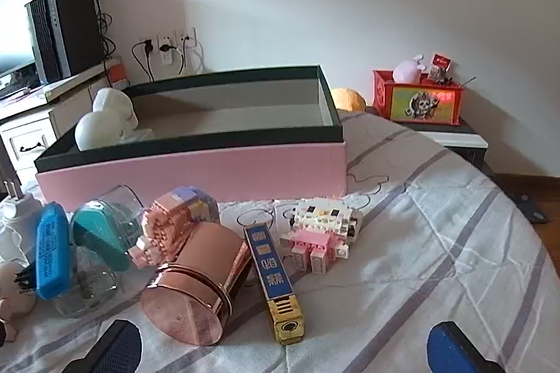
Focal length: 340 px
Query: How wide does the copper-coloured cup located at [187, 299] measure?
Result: 3.6 cm.
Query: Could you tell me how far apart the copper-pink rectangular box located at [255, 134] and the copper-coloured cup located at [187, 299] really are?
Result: 13.4 cm.
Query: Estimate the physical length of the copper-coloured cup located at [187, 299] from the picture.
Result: 6.4 cm.
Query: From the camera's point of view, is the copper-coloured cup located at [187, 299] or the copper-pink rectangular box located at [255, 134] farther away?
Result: The copper-pink rectangular box.
